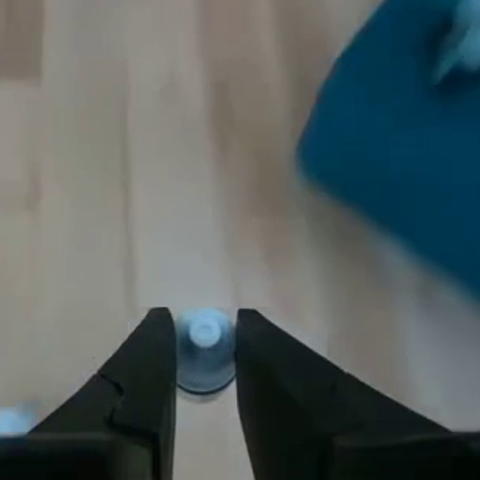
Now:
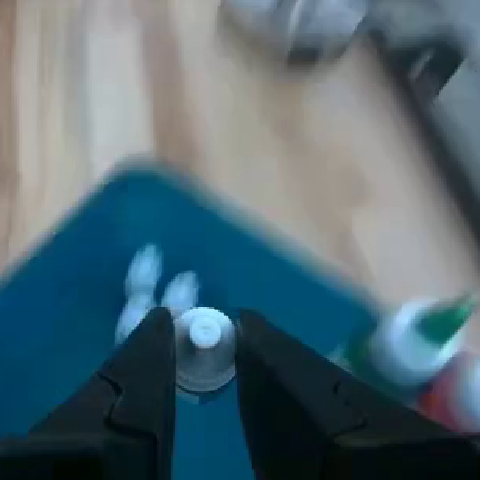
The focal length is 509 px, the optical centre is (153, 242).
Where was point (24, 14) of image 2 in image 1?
out of view
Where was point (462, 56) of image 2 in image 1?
out of view
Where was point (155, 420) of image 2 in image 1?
on the gripper
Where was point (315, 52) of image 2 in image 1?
out of view
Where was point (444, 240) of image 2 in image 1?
out of view
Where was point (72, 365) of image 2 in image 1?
[396, 87]
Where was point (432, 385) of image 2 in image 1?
out of view
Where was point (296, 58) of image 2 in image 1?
out of view
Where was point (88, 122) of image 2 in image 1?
out of view
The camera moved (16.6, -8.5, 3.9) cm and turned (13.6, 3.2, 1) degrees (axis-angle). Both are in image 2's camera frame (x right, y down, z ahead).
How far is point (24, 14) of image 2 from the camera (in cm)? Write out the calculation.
In image 1: out of view, so can't triangulate
Depth: about 43.1 cm
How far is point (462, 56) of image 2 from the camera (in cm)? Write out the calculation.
In image 1: out of view, so can't triangulate
Depth: about 44.8 cm
